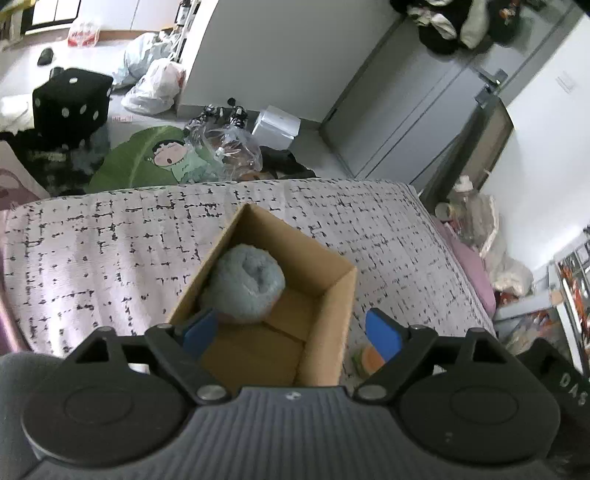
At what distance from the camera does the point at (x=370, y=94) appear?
Around 130.4 centimetres

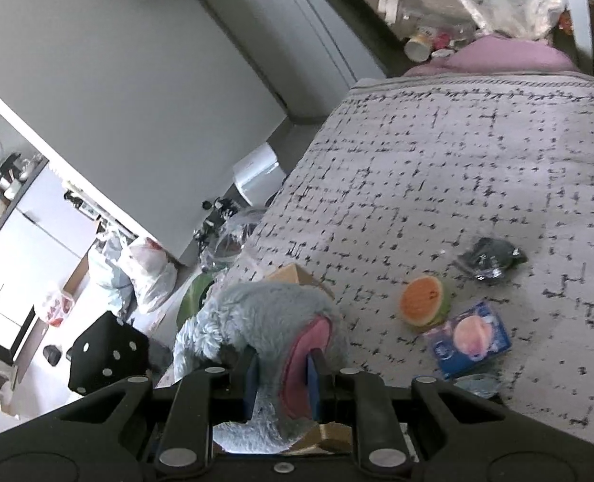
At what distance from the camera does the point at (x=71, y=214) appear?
Around 208.2 centimetres

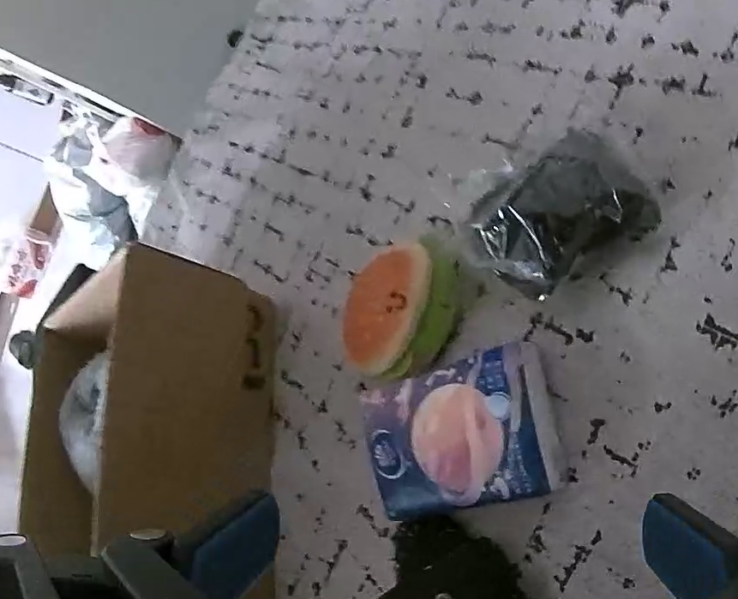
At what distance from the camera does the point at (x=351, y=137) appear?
Around 35.3 centimetres

